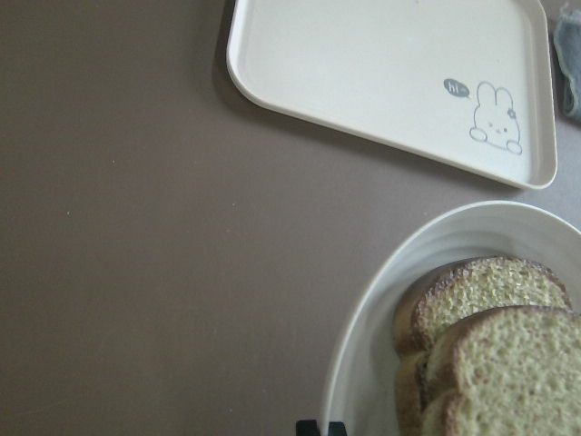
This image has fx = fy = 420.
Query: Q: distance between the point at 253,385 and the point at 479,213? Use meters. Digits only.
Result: 0.167
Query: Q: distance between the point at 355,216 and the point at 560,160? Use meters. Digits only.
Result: 0.256
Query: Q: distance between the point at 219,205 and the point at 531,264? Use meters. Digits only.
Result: 0.181
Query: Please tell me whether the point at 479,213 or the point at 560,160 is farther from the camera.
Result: point at 560,160
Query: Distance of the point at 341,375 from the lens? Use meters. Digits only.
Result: 0.174
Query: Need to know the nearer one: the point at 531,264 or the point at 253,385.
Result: point at 531,264
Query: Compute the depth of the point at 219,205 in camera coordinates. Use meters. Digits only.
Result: 0.277
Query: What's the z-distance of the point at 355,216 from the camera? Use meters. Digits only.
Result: 0.317
